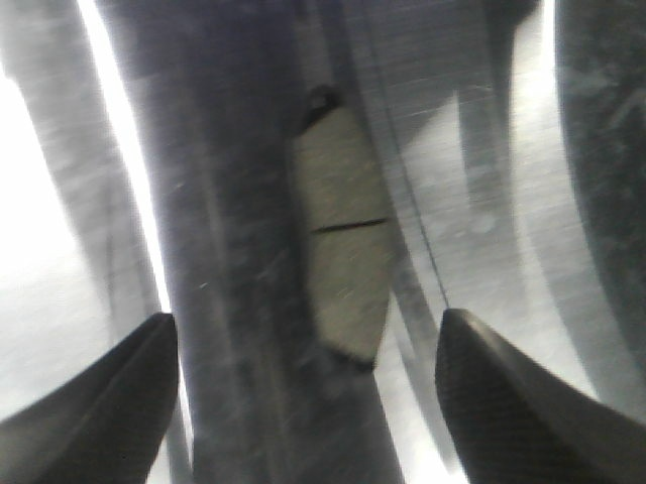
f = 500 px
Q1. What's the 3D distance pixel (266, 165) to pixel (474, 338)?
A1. 13.5 cm.

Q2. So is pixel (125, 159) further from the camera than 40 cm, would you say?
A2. No.

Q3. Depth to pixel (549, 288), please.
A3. 22.5 cm.

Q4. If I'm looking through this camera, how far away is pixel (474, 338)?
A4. 10.1 cm.

